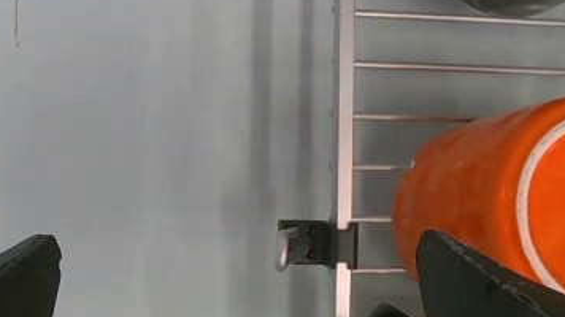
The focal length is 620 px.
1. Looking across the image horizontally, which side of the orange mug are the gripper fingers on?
Left.
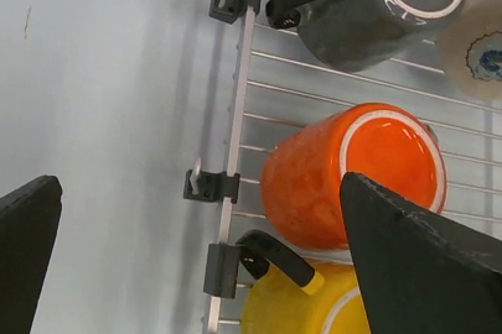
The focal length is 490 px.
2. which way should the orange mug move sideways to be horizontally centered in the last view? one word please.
Left.
